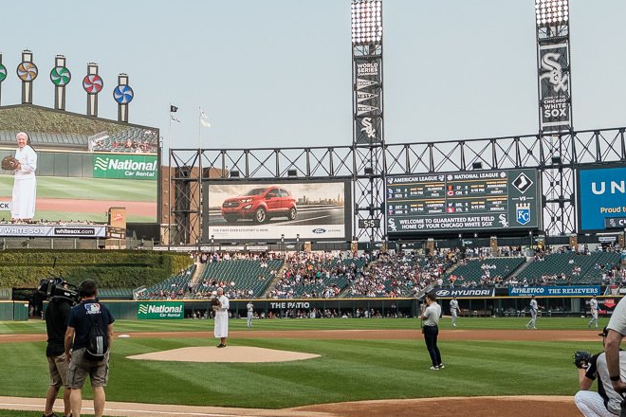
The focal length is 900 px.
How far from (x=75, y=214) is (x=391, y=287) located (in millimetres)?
28613

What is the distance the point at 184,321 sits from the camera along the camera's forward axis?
5799 cm

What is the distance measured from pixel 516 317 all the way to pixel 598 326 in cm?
1877

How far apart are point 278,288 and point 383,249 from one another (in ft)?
39.5

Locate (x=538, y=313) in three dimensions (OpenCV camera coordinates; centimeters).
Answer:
(1575, 734, 6252)

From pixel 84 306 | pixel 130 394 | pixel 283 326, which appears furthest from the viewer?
pixel 283 326

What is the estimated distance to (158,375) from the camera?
61.4 ft

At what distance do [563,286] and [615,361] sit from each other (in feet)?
194

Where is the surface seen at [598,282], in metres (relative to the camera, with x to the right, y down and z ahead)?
(19.81, 5.17, 61.95)

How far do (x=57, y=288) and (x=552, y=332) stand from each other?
3064 cm

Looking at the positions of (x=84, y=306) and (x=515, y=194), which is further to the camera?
(x=515, y=194)

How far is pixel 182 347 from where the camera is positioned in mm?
27769

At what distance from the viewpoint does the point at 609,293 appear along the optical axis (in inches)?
2357

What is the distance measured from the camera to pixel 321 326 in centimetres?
4974

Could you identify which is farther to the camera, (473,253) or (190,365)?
(473,253)

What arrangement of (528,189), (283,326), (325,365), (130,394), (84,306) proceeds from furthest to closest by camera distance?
(528,189), (283,326), (325,365), (130,394), (84,306)

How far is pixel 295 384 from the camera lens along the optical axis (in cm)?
1711

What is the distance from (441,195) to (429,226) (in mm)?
2773

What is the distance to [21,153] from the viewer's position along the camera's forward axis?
253 feet

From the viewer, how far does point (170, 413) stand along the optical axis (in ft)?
42.4

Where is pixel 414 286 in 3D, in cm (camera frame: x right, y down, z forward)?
(778, 598, 6828)

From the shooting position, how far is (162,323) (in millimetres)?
53680

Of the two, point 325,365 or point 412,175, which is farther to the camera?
point 412,175
